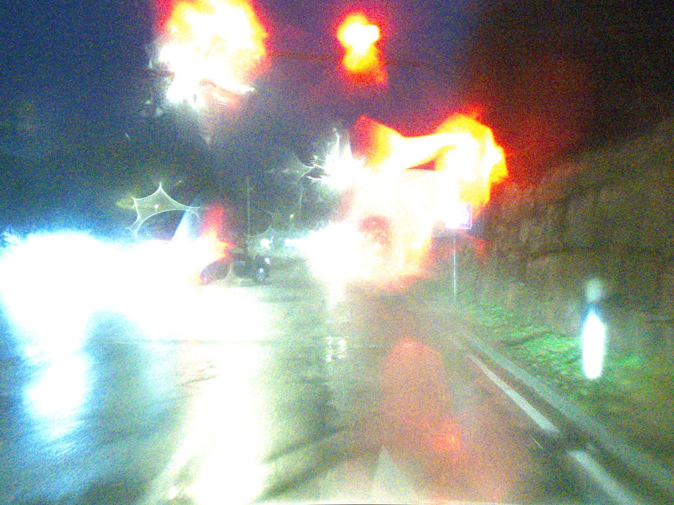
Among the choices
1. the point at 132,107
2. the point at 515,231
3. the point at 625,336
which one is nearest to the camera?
the point at 625,336

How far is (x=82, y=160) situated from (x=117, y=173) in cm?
126

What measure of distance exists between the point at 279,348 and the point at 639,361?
195 inches

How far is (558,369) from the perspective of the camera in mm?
7361

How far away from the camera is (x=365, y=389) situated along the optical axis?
23.7 ft

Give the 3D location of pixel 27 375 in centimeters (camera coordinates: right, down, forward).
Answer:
(-351, 133, 784)

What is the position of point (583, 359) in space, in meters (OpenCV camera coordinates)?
(2.70, 1.12, 7.36)

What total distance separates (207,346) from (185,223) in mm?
16733

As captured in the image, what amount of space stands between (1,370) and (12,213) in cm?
3335

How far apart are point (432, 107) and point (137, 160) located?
13463mm

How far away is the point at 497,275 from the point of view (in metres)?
16.2

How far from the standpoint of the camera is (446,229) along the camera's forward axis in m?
16.3

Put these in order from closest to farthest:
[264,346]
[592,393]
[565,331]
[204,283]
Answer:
[592,393] → [565,331] → [264,346] → [204,283]

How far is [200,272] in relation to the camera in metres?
22.8

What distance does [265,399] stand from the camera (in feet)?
22.9

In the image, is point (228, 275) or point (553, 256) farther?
point (228, 275)

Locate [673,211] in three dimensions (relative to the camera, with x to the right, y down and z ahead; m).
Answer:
(3.29, -0.39, 6.55)

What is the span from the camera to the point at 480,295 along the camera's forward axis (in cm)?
1584

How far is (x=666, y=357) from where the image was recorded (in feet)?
21.7

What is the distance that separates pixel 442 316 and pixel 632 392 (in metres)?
10.0

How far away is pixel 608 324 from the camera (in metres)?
7.86

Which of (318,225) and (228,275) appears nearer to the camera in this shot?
(228,275)
